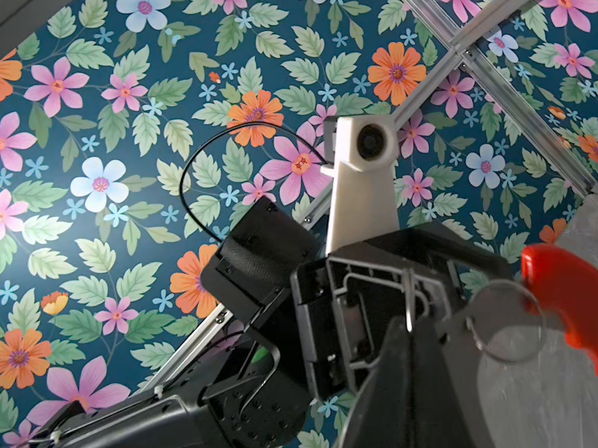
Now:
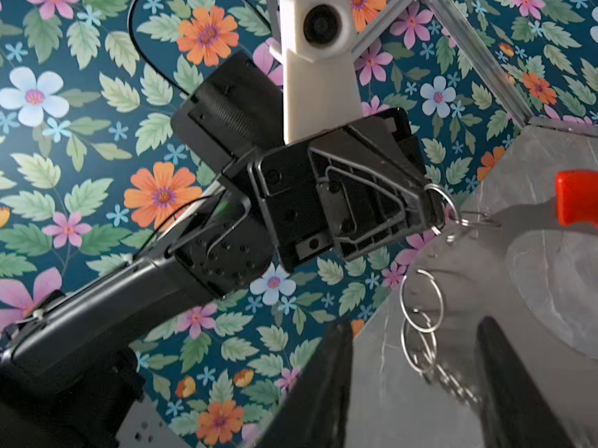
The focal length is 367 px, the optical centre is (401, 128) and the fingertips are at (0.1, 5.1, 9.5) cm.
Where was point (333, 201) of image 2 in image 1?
[349, 318]
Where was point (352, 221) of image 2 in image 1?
[368, 341]
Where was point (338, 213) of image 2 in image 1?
[354, 333]
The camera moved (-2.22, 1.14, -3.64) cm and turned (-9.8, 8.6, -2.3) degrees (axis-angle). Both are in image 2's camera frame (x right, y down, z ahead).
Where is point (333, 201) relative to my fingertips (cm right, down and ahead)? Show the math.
Same point in image 1: (349, 318)
Lens distortion: small
Without the rotation = (349, 318) rotated by (9.8, -8.6, 2.3) degrees = (291, 246)
Shift in y = 246 − 201 = 45 px
Pixels from centre = 246 − 128 = 118 px
Depth = (focal length × move down − pixels from centre × move ahead) ÷ shift = (367 × 1.14 − 118 × (-3.64)) ÷ 45 = (418.38 − (-429.52)) ÷ 45 = 847.9 ÷ 45 = 18.8 cm
Right of the camera ≈ -3.5 cm
Down from the camera ≈ 3.5 cm
From the fingertips = (right, down, depth) − fingertips = (-3.5, 3.5, 18.8) − (0.1, 5.1, 9.5) = (-3.6, -1.6, 9.3) cm
Would the fingertips close on that exact spot? no
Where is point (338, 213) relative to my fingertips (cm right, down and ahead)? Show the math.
Same point in image 1: (354, 333)
Lens distortion: small
Without the rotation = (354, 333) rotated by (9.8, -8.6, 2.3) degrees = (295, 259)
Shift in y = 259 − 213 = 46 px
Pixels from centre = 259 − 128 = 131 px
Depth = (focal length × move down − pixels from centre × move ahead) ÷ shift = (367 × 1.14 − 131 × (-3.64)) ÷ 46 = (418.38 − (-476.84)) ÷ 46 = 895.22 ÷ 46 = 19.5 cm
Right of the camera ≈ -3.4 cm
Down from the camera ≈ 4.2 cm
From the fingertips = (right, down, depth) − fingertips = (-3.4, 4.2, 19.5) − (0.1, 5.1, 9.5) = (-3.5, -0.9, 10.0) cm
Would the fingertips close on that exact spot? no
